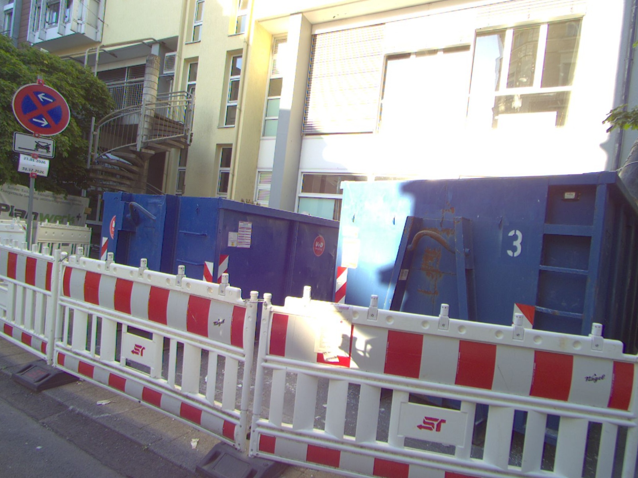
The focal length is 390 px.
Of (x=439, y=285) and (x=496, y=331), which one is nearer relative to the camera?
(x=496, y=331)

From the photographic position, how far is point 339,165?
448 inches

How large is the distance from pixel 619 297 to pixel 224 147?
1115 centimetres

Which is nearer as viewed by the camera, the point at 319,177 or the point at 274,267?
the point at 274,267

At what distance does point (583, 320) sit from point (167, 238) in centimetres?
399

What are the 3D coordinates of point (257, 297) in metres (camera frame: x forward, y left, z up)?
(4.79, 0.75, -0.69)

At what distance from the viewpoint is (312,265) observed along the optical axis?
222 inches

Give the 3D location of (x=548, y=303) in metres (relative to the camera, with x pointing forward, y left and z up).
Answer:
(3.08, -1.78, -0.48)

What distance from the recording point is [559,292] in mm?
3026

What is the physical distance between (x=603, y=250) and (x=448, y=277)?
3.69 ft

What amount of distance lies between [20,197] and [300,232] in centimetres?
811

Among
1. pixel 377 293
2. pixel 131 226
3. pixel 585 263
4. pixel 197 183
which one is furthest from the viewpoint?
pixel 197 183

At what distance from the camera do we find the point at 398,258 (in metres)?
3.77

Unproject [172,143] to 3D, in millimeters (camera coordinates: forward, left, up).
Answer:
(10229, 3804, 2393)

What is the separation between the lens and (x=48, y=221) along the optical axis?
34.3 feet

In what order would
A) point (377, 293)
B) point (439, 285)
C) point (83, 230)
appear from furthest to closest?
point (83, 230), point (377, 293), point (439, 285)

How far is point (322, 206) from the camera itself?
38.3 feet

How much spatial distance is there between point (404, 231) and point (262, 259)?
185cm

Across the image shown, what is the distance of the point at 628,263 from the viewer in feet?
13.5

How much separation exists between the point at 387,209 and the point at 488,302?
49.8 inches

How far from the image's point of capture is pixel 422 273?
363cm

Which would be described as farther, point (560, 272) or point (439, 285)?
point (439, 285)

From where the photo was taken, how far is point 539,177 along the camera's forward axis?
903 centimetres
